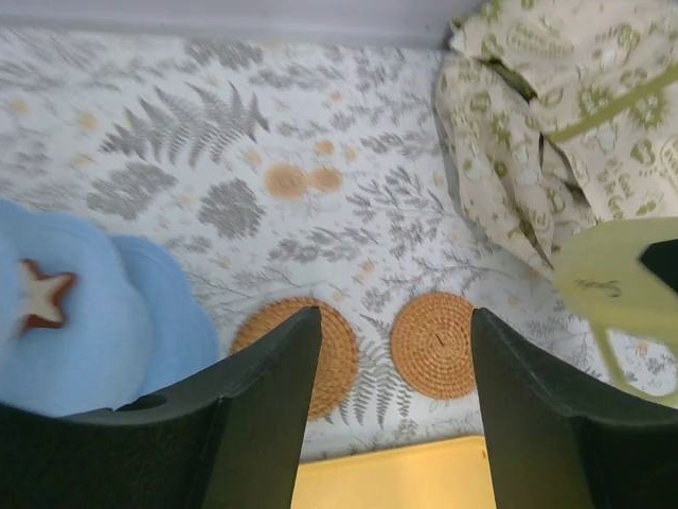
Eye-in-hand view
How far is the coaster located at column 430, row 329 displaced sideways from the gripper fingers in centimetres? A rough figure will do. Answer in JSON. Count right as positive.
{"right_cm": 3}
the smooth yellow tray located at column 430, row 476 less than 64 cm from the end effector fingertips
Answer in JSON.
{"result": true}
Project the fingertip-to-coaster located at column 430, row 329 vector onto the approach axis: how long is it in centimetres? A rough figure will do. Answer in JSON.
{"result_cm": 14}
